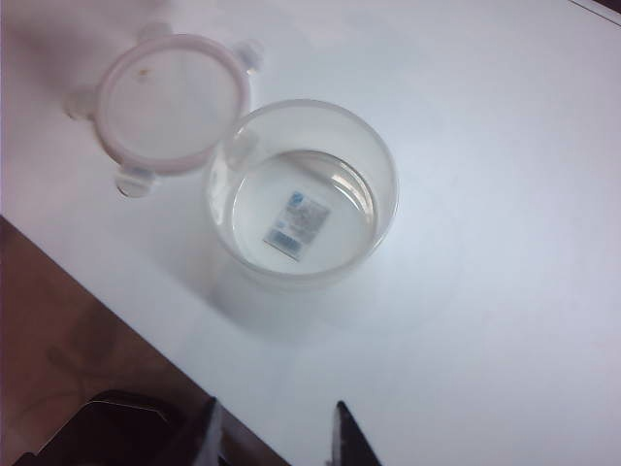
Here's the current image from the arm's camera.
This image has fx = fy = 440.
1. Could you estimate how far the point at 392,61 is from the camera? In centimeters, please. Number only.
47.0
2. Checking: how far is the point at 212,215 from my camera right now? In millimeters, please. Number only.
398
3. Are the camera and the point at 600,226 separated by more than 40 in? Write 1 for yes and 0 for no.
0
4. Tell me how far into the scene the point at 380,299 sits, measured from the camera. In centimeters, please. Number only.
39.0
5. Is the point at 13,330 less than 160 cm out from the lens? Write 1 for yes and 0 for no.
1
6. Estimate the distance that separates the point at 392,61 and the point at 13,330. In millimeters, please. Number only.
1193
